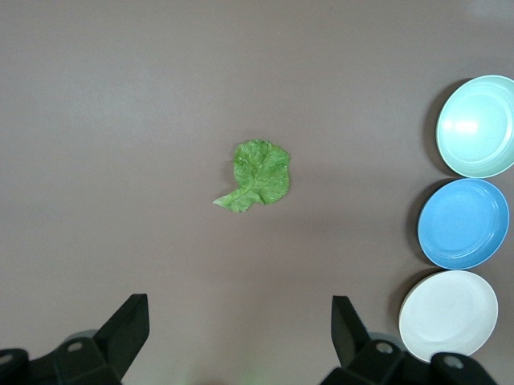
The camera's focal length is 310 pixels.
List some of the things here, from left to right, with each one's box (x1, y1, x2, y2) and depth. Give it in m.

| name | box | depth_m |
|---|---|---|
| green leaf | [213, 140, 290, 213] | 0.601 |
| white plate | [399, 270, 498, 362] | 0.699 |
| blue plate | [418, 179, 509, 270] | 0.658 |
| mint green plate | [436, 75, 514, 178] | 0.625 |

